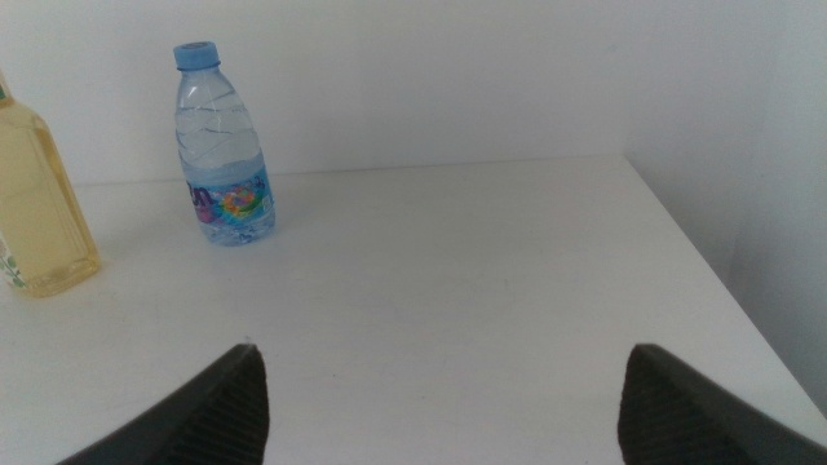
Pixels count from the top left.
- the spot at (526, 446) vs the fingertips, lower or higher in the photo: lower
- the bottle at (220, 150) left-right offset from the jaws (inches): left: 6
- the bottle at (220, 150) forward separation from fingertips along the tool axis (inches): 14
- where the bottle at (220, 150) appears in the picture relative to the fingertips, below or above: above
